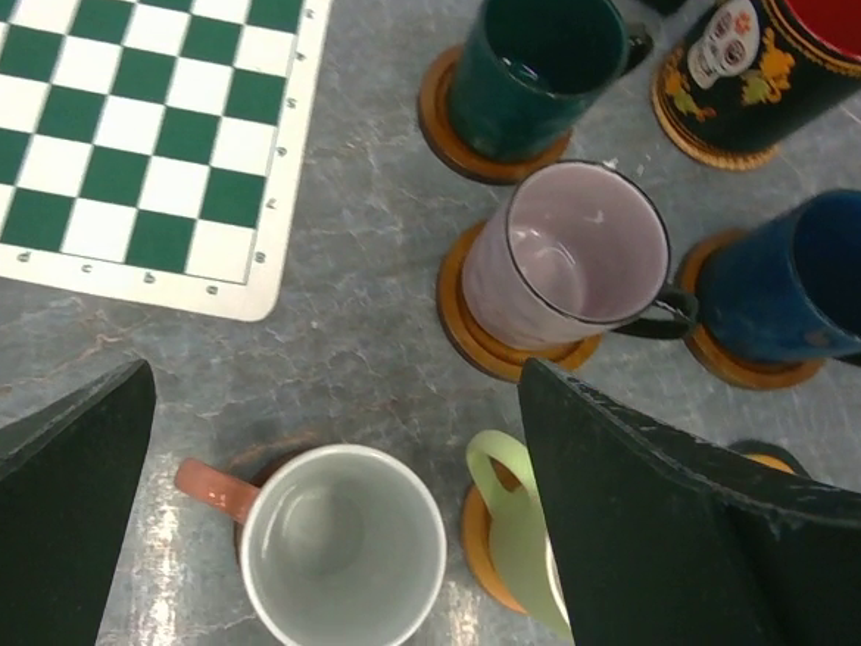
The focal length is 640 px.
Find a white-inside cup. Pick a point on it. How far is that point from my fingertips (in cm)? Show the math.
Where the fingertips would meet: pixel (335, 374), depth: about 14.9 cm
White-inside cup: pixel (345, 542), depth: about 34.2 cm
Forward = object depth - fingertip depth = 34.2 - 14.9 = 19.3 cm
Right of the fingertips: about 0.2 cm
Down from the fingertips: about 11.4 cm
Total distance = sqrt(forward^2 + right^2 + down^2) = sqrt(19.3^2 + 0.2^2 + 11.4^2) = 22.4 cm
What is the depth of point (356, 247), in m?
0.403
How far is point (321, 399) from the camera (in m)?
0.374
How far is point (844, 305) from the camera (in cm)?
38.4
